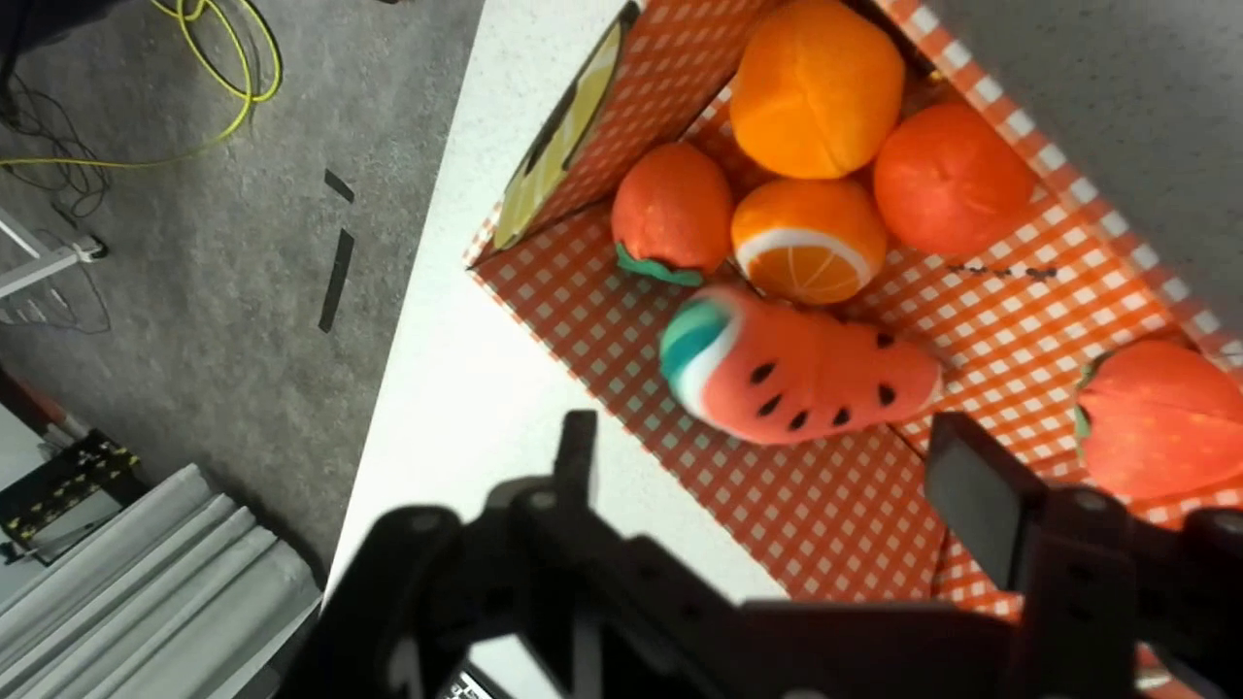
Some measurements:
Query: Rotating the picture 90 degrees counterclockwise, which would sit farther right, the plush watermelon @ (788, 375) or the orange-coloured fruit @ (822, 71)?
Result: the plush watermelon
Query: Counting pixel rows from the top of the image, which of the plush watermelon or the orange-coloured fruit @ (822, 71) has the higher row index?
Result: the plush watermelon
